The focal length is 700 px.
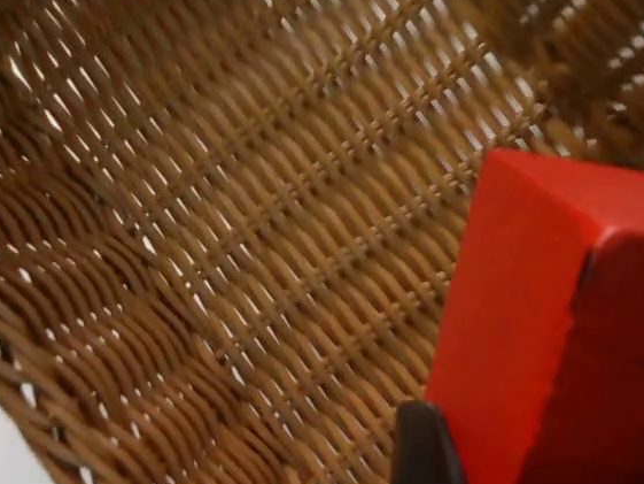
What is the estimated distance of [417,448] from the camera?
0.319 ft

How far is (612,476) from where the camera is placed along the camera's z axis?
0.093m

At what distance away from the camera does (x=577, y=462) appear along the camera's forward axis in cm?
9.2

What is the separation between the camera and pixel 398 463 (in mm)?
94

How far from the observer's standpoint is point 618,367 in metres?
0.088

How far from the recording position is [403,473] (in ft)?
0.299

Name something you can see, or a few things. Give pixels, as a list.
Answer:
- red cube (552, 336)

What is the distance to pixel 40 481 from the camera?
1.024 ft

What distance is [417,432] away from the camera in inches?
4.02

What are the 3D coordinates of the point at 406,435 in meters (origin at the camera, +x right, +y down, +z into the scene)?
(0.012, 0.028, 0.102)
